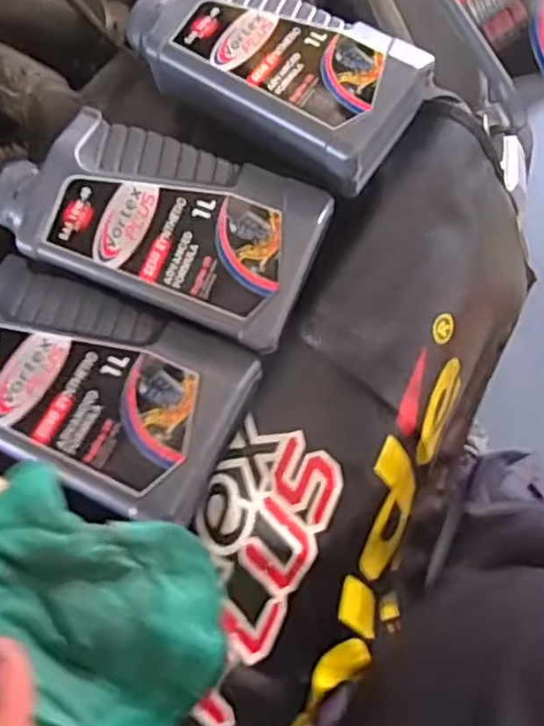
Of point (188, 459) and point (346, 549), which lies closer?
point (188, 459)

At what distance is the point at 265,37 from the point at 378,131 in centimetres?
11.1

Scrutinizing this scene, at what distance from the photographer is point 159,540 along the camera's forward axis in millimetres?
368

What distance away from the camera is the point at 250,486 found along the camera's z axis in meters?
0.48

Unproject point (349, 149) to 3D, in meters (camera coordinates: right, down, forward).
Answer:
(0.052, -0.143, 0.440)

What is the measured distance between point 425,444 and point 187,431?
20.1cm

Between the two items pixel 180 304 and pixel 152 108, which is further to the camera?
pixel 152 108

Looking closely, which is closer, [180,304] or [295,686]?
[180,304]

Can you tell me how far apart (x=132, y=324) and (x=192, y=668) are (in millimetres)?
218

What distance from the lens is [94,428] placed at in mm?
444

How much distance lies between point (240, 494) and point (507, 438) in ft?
4.70

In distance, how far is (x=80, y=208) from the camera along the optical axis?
46.2 centimetres

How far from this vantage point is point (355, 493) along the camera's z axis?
502 millimetres

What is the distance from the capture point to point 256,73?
0.45m

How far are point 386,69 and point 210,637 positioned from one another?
35.3 centimetres

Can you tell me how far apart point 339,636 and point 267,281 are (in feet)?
0.81

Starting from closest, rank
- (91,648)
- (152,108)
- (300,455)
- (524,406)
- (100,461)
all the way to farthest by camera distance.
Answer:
(91,648), (100,461), (300,455), (152,108), (524,406)

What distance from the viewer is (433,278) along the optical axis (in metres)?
0.51

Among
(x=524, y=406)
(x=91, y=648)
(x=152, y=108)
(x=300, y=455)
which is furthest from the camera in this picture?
(x=524, y=406)

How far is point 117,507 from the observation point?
1.417 feet

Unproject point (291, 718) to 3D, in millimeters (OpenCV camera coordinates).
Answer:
(17, 226, 514)

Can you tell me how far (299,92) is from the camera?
0.45m

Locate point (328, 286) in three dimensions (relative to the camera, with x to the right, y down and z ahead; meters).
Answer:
(0.041, -0.056, 0.488)
